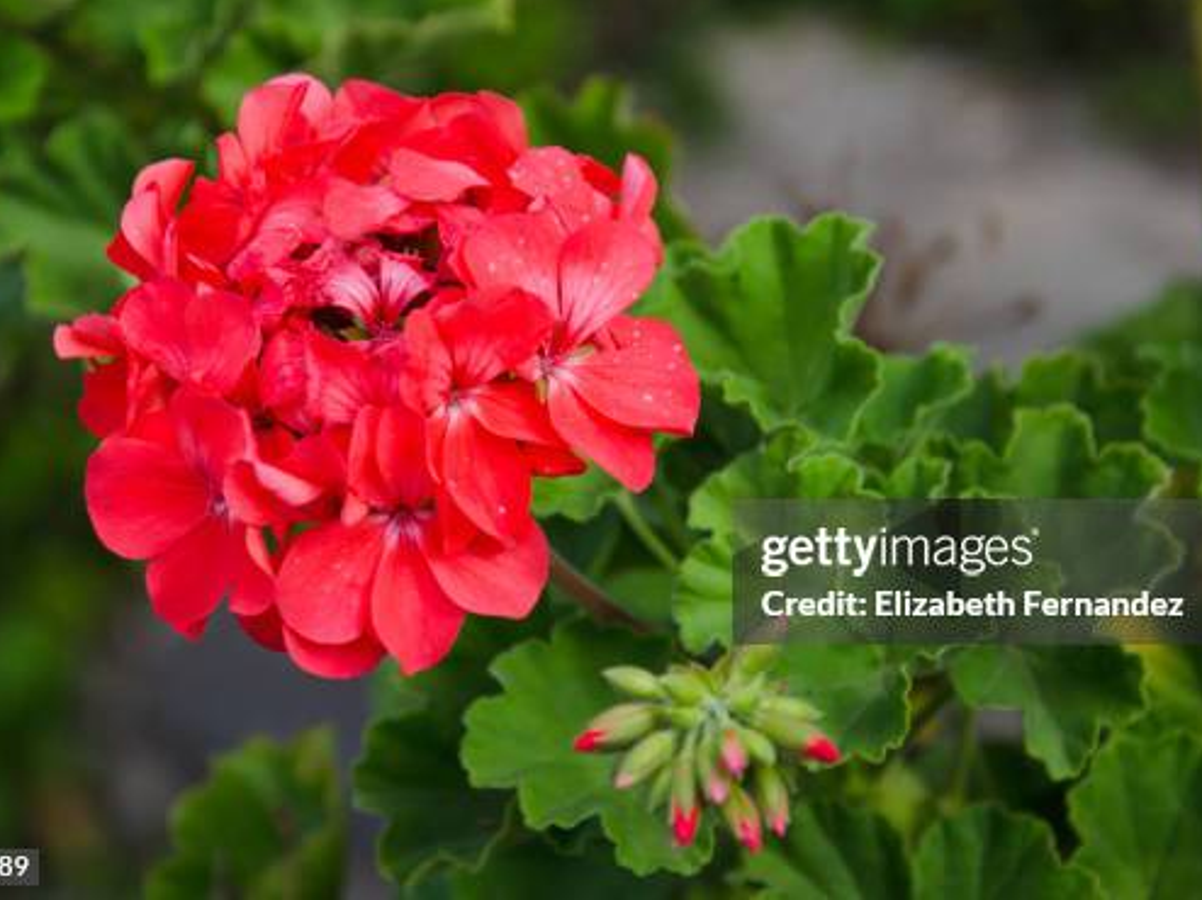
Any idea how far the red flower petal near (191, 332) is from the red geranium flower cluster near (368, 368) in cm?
3 centimetres
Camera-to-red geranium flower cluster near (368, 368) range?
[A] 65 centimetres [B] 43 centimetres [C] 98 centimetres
[B]
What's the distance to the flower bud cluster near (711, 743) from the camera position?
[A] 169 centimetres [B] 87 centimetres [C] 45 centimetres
[C]
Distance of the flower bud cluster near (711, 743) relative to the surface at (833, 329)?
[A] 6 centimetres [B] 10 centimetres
[B]
